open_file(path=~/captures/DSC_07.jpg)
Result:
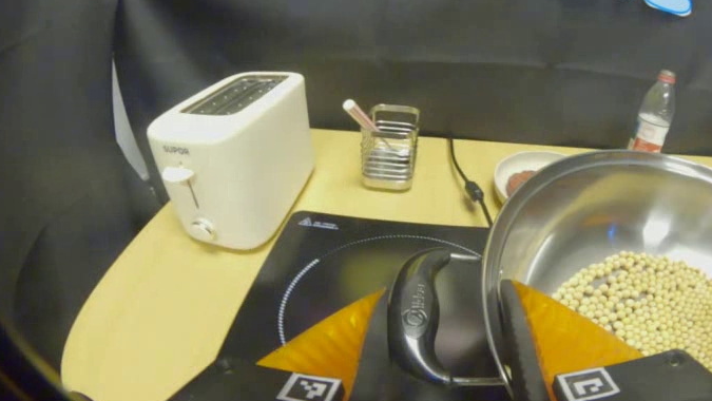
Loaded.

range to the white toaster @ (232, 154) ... 33.9 cm
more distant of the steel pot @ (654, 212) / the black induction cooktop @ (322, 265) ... The black induction cooktop
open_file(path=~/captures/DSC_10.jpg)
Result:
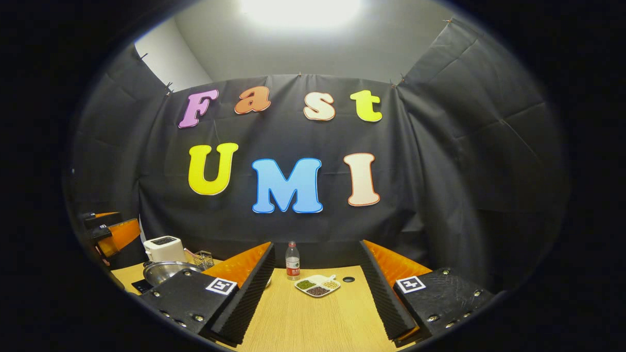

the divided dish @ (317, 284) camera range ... 53.5 cm
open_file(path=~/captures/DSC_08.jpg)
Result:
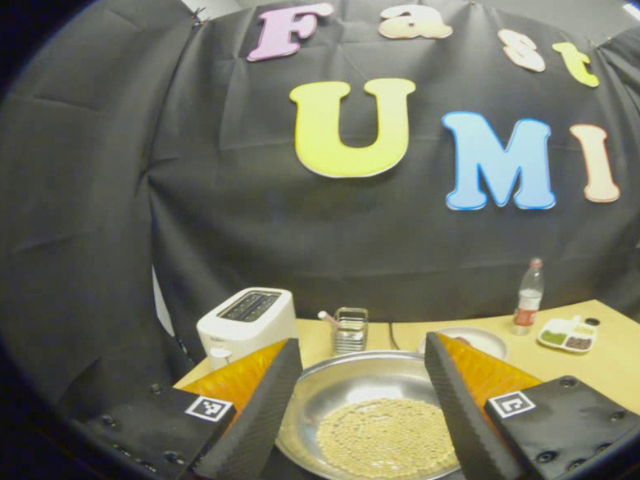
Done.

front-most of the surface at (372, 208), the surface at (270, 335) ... The surface at (270, 335)
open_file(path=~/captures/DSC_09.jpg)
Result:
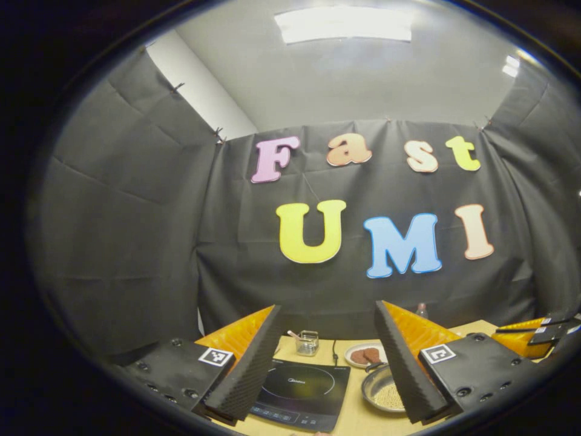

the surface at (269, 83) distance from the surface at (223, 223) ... 272.9 cm
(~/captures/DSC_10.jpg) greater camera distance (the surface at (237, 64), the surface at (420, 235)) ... The surface at (237, 64)
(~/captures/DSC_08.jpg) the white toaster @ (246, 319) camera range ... 45.3 cm
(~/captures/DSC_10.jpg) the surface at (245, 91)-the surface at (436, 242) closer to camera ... The surface at (436, 242)
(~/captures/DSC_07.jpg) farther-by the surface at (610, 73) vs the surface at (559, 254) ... 26.7 cm
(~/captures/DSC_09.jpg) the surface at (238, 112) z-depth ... 288.8 cm
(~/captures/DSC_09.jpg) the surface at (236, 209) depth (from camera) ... 118.7 cm
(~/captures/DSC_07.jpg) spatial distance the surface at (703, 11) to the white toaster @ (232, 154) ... 93.9 cm
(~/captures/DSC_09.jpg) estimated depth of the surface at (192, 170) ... 125.8 cm
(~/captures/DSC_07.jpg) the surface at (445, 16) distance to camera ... 49.8 cm
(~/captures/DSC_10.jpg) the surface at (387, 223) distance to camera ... 75.3 cm
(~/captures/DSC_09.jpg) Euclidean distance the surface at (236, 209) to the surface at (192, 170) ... 51.4 cm
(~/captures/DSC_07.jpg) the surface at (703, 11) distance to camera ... 30.7 cm
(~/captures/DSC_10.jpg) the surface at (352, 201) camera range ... 79.1 cm
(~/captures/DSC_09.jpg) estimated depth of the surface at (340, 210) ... 96.7 cm
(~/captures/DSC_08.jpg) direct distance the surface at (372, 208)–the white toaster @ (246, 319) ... 44.8 cm
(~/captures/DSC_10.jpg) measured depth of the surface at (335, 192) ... 80.3 cm
